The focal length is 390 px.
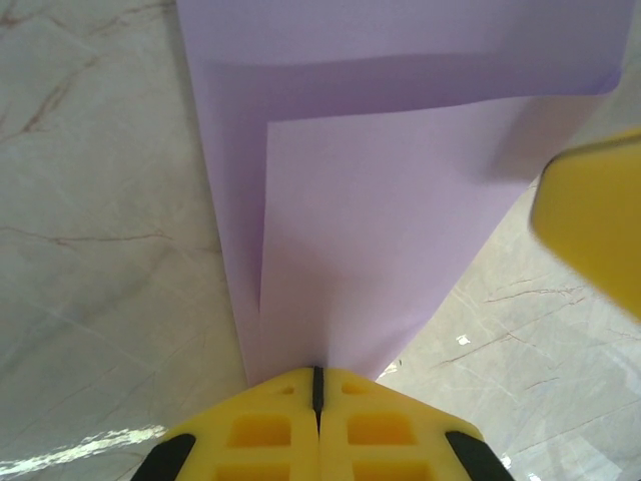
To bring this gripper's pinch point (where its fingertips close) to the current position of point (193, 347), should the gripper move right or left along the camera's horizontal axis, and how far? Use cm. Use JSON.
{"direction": "left", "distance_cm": 2.4}

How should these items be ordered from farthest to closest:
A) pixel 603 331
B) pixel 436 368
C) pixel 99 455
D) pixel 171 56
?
1. pixel 603 331
2. pixel 436 368
3. pixel 99 455
4. pixel 171 56

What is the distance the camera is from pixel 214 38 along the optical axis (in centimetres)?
5.6

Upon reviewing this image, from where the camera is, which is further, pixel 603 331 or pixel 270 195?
pixel 603 331

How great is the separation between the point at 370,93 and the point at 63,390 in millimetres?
76

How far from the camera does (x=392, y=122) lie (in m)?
0.074

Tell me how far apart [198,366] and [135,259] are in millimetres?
27

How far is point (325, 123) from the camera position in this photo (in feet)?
0.225

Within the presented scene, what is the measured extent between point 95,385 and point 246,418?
28 millimetres

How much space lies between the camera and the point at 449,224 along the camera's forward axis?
0.298ft

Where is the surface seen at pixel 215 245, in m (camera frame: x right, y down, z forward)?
(-0.018, 0.001, 0.070)

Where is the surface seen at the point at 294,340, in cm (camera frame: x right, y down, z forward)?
(-0.4, 2.1, 8.5)

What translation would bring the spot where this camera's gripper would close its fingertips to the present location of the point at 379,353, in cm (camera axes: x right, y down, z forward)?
(1.5, -0.7, 0.6)

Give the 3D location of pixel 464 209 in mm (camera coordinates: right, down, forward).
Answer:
(35, -7, 91)

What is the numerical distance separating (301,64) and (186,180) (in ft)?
0.087

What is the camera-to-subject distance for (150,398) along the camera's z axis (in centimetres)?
7.7

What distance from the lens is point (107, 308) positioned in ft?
0.217

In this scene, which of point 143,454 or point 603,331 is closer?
point 143,454

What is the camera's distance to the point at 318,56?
0.064m

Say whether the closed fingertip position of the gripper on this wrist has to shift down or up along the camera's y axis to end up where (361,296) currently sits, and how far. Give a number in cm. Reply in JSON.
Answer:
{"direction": "up", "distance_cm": 2.3}

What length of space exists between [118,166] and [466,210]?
2.85 inches

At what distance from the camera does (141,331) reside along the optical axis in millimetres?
70

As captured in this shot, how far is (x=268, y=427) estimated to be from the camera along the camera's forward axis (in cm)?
7.2

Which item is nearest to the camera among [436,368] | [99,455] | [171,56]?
[171,56]

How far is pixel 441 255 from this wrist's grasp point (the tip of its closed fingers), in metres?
0.044

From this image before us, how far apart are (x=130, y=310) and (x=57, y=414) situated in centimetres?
2.4

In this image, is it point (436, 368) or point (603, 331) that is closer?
point (436, 368)
